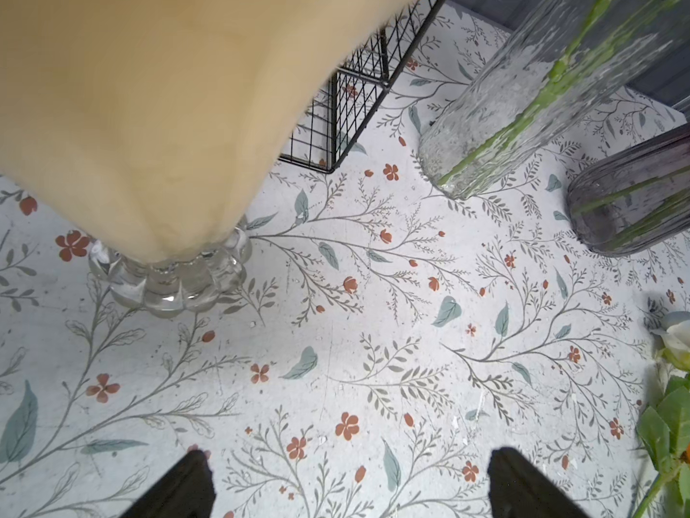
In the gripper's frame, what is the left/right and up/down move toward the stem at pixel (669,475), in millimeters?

right: 289 millimeters, then down: 189 millimeters

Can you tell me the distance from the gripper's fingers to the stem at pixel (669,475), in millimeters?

366 millimeters

